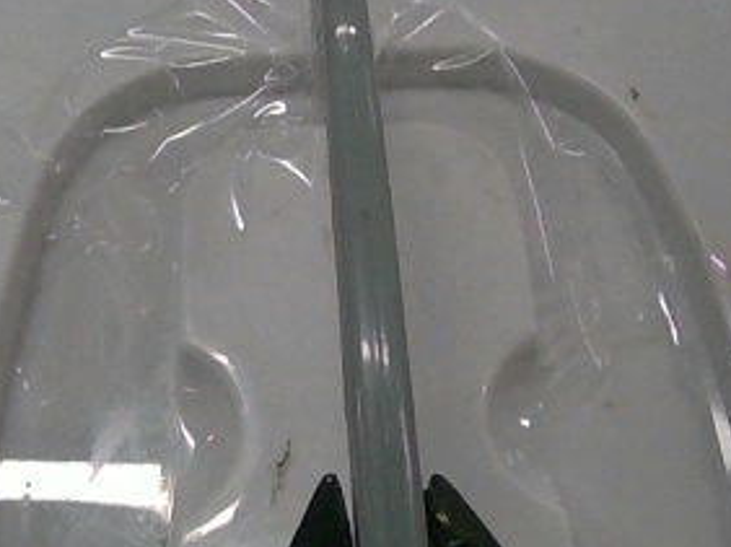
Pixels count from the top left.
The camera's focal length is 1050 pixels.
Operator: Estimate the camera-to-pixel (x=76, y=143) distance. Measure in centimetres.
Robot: 15.2
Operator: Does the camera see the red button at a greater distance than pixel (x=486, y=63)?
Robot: No red button in this image.
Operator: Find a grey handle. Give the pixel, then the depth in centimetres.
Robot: (x=353, y=213), 9.6cm
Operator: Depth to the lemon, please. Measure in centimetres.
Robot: No lemon visible.
